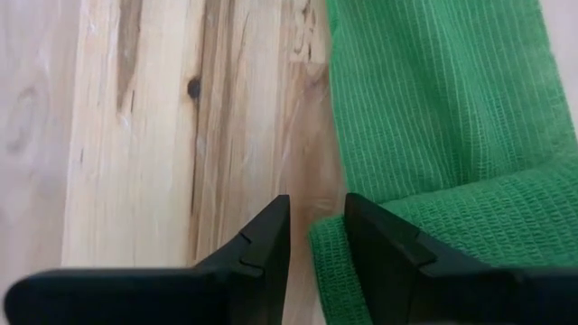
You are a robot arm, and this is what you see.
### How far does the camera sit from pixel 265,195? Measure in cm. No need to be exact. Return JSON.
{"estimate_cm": 10}

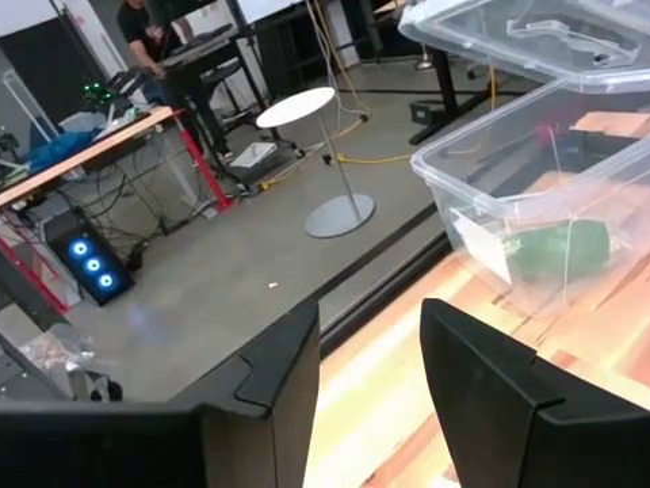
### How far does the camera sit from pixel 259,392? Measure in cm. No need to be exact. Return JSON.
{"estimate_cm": 6}

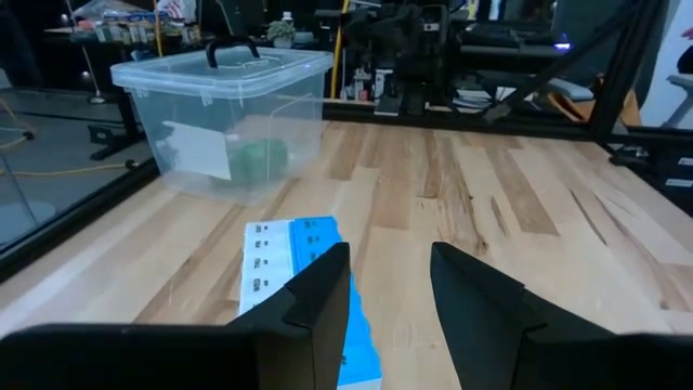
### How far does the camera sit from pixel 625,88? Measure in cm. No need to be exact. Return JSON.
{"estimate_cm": 64}

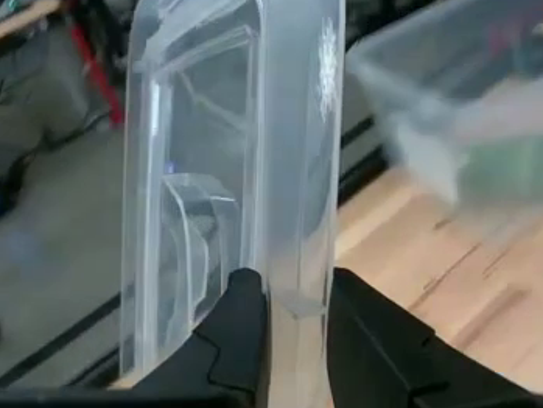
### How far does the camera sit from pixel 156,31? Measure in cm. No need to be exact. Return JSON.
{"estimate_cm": 20}

